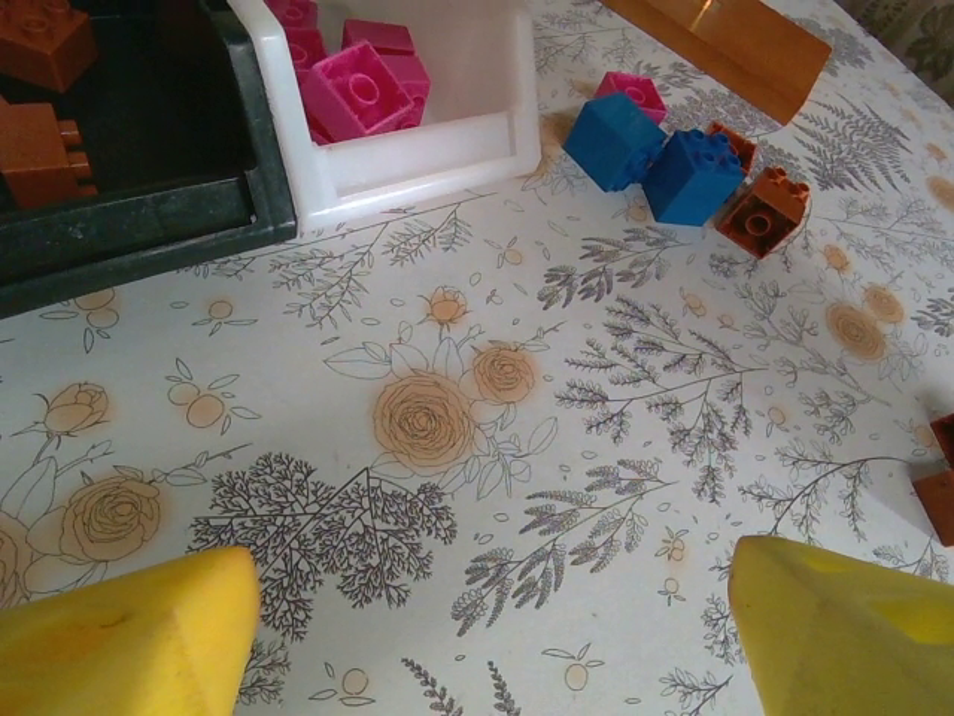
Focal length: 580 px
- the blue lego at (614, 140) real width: 5 centimetres
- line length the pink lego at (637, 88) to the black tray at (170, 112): 25 centimetres
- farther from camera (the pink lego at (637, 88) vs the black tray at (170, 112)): the pink lego
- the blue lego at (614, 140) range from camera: 31 centimetres
